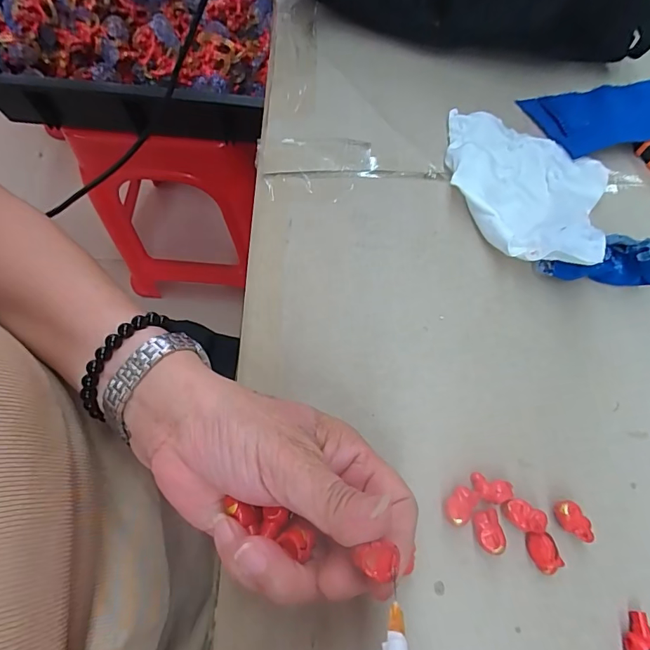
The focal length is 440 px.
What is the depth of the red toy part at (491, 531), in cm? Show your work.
Edges: (481, 509), (496, 554)
Physical size ≈ 2.5 cm
Size in the image = √((496 − 481)² + (554 − 509)²) = 47 px
Depth = focal length × physical size ÷ size in the image = 440 × 2.5 ÷ 47 = 23.4 cm
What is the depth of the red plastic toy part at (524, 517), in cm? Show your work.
Edges: (503, 504), (546, 529)
Physical size ≈ 2.6 cm
Size in the image = √((546 − 503)² + (529 − 504)²) = 50 px
Depth = focal length × physical size ÷ size in the image = 440 × 2.6 ÷ 50 = 22.9 cm
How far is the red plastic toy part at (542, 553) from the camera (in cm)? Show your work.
Edges: (533, 531), (552, 574)
Physical size ≈ 2.5 cm
Size in the image = √((552 − 533)² + (574 − 531)²) = 47 px
Depth = focal length × physical size ÷ size in the image = 440 × 2.5 ÷ 47 = 23.4 cm
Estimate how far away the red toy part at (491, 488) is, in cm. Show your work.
Edges: (470, 481), (513, 494)
Physical size ≈ 2.4 cm
Size in the image = √((513 − 470)² + (494 − 481)²) = 45 px
Depth = focal length × physical size ÷ size in the image = 440 × 2.4 ÷ 45 = 23.5 cm
